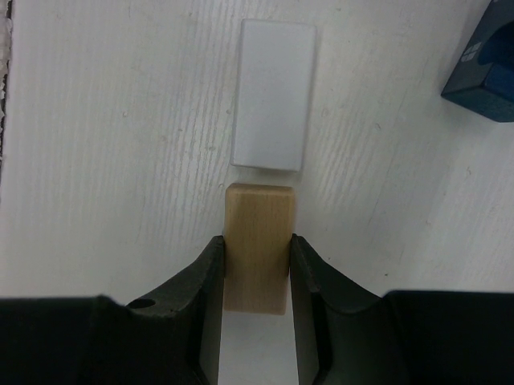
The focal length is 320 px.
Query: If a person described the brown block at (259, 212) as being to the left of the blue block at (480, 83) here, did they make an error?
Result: no
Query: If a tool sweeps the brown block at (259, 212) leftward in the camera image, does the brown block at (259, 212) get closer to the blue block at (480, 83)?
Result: no
